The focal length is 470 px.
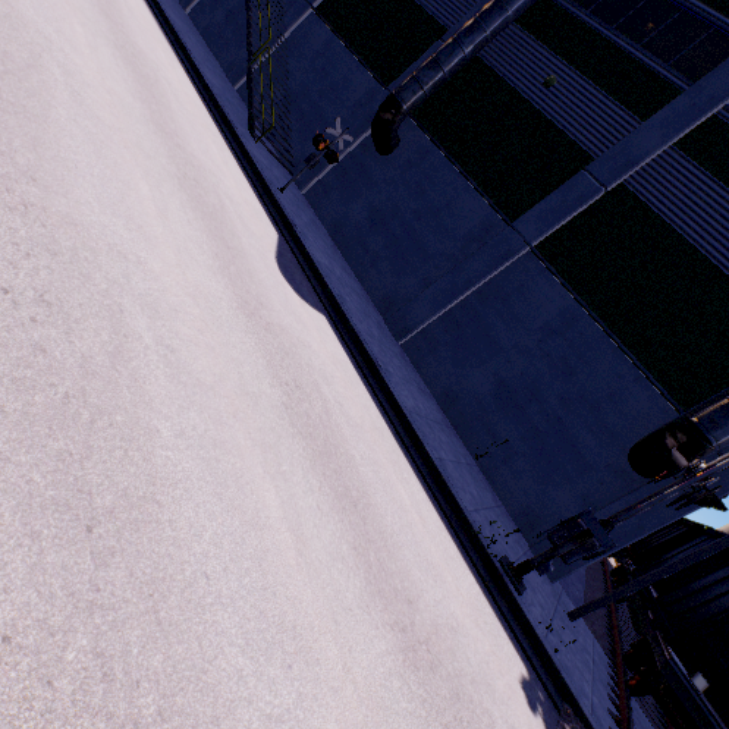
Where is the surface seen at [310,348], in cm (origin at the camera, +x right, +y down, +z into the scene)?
(-101, -29, 857)

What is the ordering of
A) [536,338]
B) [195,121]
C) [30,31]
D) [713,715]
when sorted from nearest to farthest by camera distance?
[30,31] → [713,715] → [195,121] → [536,338]

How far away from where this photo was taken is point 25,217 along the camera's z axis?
4.12 m

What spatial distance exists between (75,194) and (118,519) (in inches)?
153

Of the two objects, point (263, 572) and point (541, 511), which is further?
point (541, 511)

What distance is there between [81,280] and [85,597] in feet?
9.45

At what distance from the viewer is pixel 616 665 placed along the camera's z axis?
1228 cm

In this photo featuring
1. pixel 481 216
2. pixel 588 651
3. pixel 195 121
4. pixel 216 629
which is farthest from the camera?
pixel 481 216

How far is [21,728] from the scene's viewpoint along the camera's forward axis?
1992mm

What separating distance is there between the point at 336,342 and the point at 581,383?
7.15 metres

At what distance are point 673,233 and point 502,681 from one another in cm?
1196

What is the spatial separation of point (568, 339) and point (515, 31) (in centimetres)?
1117

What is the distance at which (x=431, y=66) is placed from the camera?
15.8 meters

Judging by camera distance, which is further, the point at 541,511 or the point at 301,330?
the point at 541,511

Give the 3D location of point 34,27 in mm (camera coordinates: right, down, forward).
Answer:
(-5123, -5226, 7050)

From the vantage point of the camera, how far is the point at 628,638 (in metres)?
17.7

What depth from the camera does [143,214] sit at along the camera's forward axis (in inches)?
243

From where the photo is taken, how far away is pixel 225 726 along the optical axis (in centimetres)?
279

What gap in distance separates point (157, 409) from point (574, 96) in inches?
645

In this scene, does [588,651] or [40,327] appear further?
[588,651]

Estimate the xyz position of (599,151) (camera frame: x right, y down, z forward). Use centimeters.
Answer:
(693, -631, 1433)

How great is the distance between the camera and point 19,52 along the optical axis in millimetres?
6092

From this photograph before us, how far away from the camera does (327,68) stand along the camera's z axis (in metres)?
20.0
